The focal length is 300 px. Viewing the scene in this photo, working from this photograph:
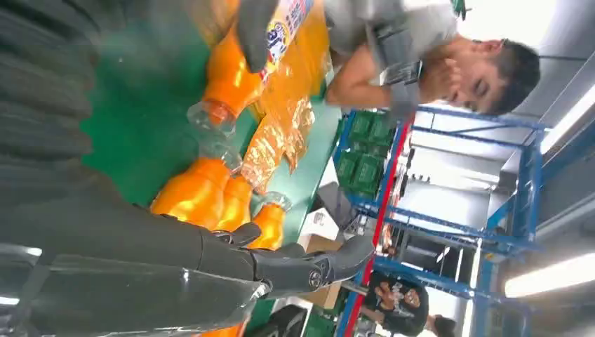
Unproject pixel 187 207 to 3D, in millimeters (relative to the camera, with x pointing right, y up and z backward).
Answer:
(-123, -41, -340)

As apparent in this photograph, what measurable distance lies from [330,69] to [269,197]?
0.405m

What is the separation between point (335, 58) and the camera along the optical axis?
32.80 inches

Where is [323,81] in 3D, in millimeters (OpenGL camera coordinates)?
(70, 238, -811)

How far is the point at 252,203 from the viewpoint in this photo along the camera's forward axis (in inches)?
23.56

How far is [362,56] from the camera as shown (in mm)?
748

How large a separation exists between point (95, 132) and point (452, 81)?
28.15 inches

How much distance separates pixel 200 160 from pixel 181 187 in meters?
0.061

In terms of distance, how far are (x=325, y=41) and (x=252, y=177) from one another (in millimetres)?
418

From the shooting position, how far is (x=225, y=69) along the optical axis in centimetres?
36.9

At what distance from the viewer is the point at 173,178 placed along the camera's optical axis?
1.195 feet

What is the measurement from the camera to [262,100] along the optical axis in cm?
53.2

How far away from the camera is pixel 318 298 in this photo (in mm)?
1005

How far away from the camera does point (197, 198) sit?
1.144 feet

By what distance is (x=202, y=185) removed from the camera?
1.175 ft

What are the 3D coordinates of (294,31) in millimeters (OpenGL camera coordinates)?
(-6, 264, -575)
